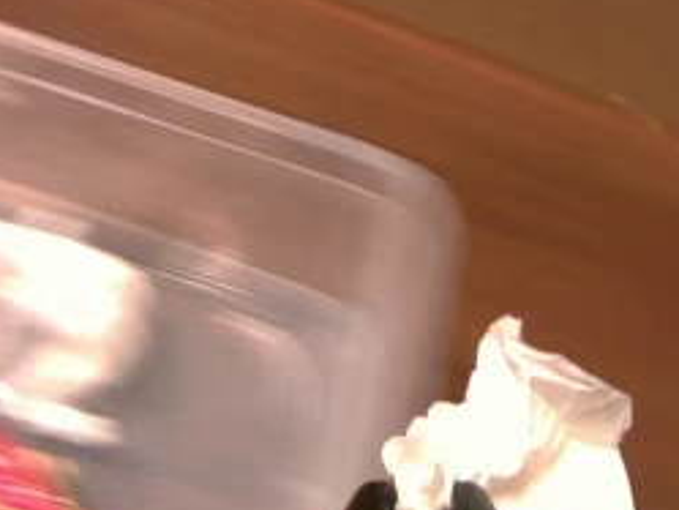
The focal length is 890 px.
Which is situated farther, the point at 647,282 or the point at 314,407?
the point at 647,282

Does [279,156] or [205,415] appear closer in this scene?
[279,156]

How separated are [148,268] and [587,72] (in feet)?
0.775

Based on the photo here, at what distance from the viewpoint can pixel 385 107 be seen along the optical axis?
0.419 m

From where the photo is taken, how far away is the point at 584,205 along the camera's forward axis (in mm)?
407

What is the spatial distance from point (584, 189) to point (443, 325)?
107 mm

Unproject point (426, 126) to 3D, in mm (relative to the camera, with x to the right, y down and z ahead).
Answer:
(42, -61, 417)

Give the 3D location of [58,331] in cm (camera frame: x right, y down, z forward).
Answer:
(-9.9, 2.7, 32.8)

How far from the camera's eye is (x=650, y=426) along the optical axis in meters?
0.354

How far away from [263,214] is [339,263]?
0.120 feet

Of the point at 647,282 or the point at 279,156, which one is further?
the point at 647,282

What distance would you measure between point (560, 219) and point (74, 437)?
0.733ft

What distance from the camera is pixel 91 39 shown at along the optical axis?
414 millimetres

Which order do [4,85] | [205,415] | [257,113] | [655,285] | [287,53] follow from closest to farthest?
[257,113], [4,85], [205,415], [655,285], [287,53]

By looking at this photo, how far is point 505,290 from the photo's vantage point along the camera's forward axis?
0.376 m

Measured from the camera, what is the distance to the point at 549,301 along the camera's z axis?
377 millimetres

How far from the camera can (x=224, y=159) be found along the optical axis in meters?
0.278

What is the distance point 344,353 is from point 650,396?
0.424 ft

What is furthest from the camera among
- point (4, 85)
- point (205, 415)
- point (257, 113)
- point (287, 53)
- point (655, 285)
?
point (287, 53)

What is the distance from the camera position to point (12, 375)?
32.0cm

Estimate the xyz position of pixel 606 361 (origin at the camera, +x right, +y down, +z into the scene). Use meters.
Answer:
(0.113, 0.045, 0.366)

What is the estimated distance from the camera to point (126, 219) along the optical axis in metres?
0.349

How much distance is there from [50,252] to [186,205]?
0.052 m
